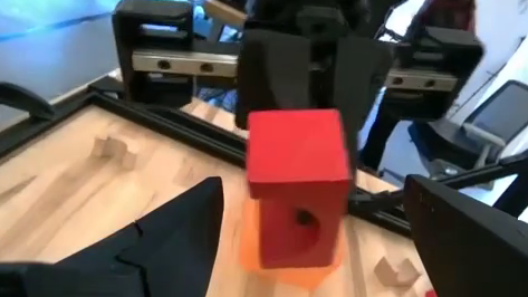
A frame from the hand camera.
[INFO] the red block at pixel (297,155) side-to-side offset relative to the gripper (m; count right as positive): -0.005
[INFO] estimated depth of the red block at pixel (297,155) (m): 0.110
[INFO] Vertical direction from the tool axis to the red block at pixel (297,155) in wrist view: up
